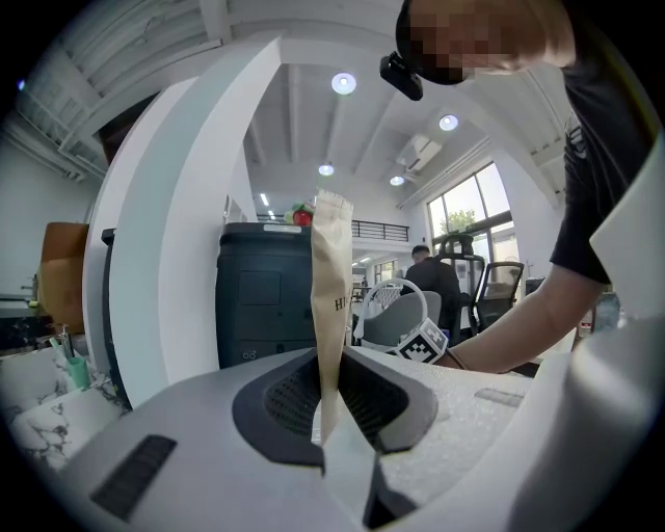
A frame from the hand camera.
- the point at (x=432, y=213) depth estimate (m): 5.73
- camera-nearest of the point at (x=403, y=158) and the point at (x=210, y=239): point at (x=210, y=239)
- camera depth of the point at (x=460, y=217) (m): 4.54
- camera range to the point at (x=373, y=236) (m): 6.58
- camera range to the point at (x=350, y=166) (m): 5.67
